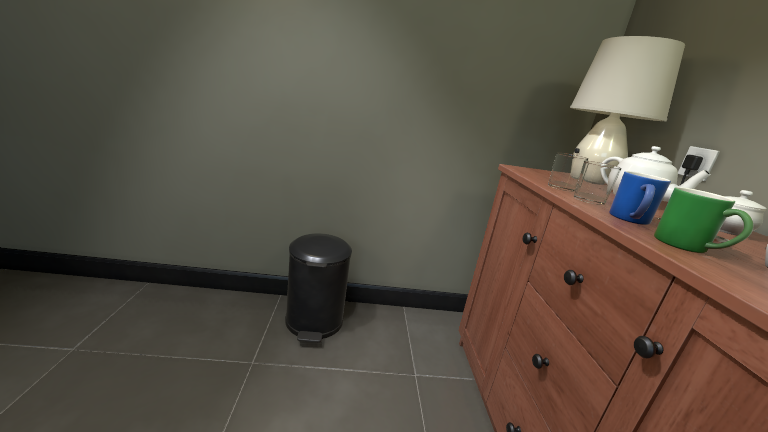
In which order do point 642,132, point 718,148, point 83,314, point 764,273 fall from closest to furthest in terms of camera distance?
point 764,273
point 718,148
point 642,132
point 83,314

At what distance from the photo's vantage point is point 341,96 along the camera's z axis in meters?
1.310

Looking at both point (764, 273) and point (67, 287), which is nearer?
point (764, 273)

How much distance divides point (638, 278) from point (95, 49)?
1778 mm

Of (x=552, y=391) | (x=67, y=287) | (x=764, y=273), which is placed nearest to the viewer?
(x=764, y=273)

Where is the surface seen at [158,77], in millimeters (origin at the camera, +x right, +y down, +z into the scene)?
(-851, -523, 1255)

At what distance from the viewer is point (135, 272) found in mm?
1521

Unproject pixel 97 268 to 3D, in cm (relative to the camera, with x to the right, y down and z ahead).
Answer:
(-129.7, 23.8, 150.5)

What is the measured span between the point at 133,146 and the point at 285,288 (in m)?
0.863

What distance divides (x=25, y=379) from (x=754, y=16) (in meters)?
2.288

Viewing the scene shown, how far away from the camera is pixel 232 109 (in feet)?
4.290

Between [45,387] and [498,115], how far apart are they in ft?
5.897

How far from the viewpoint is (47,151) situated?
133.0 cm

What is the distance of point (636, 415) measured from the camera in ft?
1.836

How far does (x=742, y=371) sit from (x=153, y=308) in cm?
173.0

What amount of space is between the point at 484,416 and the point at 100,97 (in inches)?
72.00

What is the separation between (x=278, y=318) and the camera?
144.5cm

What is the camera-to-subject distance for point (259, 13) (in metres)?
1.198

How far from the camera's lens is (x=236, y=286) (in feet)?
5.158

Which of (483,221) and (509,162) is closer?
(509,162)

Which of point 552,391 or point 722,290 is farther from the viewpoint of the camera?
point 552,391

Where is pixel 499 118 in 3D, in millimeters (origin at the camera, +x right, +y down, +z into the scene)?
(476, -402, 1370)

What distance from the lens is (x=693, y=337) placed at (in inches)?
19.39
